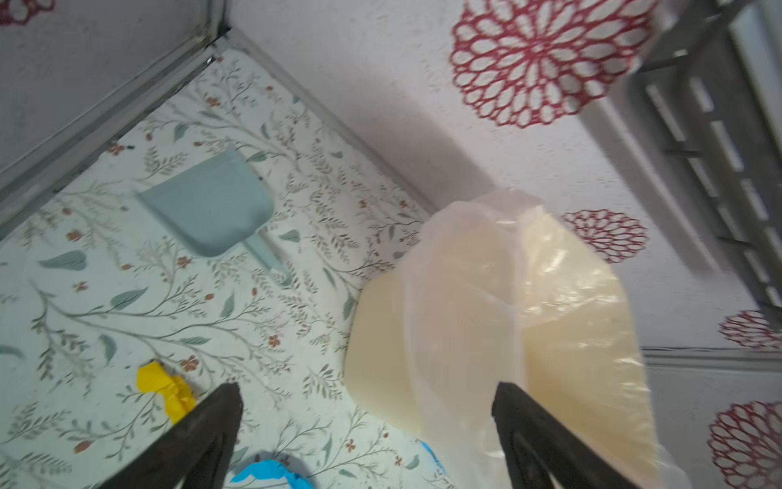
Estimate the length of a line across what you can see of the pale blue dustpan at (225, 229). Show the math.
Actual span ≈ 11.7 cm
Opposite edges: (195, 253), (269, 196)
Apparent span = √((269 - 195)² + (253 - 196)²) = 93 px
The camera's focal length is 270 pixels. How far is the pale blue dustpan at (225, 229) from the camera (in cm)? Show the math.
Depth = focal length · actual span / apparent span = 270 · 11.7 / 93 = 34.0 cm
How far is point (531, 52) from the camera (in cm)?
34.5
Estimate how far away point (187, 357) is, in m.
0.302
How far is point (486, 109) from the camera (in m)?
0.418
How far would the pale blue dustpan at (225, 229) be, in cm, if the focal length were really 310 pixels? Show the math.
Depth = focal length · actual span / apparent span = 310 · 11.7 / 93 = 39.0 cm
